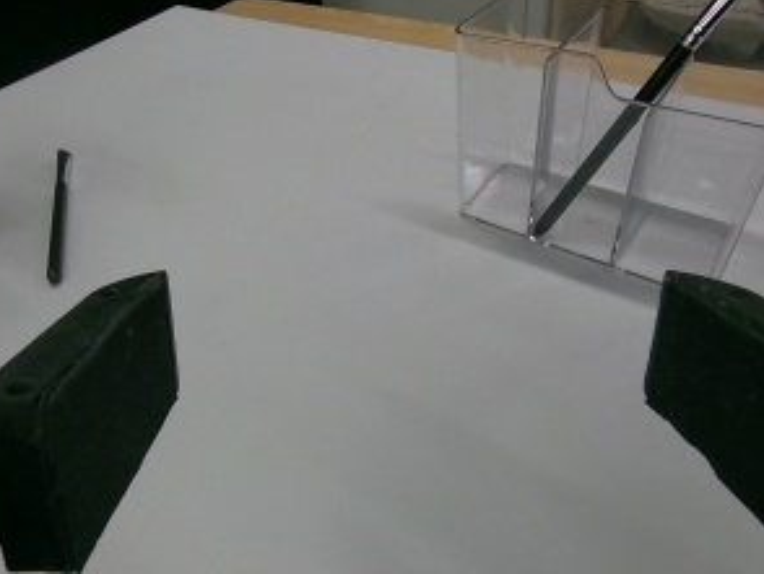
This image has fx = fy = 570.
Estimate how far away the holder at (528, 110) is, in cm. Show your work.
Real size ≈ 11.8 cm
Opposite edges: (619, 267), (647, 1)
Apparent size = √((647 - 619)² + (267 - 1)²) = 267 px
Distance = focal length · real size / apparent size = 570 · 11.8 / 267 = 25.2 cm
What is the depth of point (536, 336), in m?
0.24
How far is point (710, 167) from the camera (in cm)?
20.7
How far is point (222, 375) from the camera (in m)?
0.25
